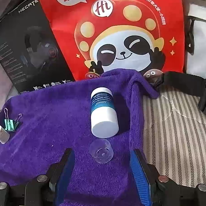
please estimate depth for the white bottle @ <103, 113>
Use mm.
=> 177 mm
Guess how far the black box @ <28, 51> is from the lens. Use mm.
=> 260 mm
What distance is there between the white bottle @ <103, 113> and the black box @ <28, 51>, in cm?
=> 24.1 cm
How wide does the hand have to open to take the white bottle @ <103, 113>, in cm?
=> 3.4 cm
